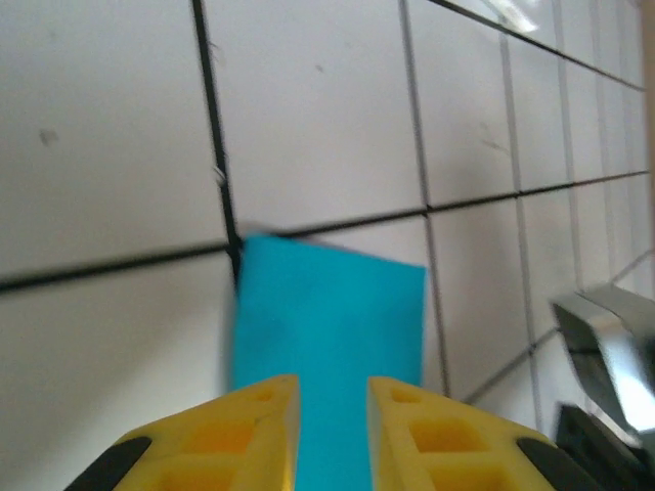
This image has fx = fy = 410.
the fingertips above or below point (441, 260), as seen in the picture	below
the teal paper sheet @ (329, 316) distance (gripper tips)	5 centimetres
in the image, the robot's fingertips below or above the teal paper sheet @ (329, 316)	below
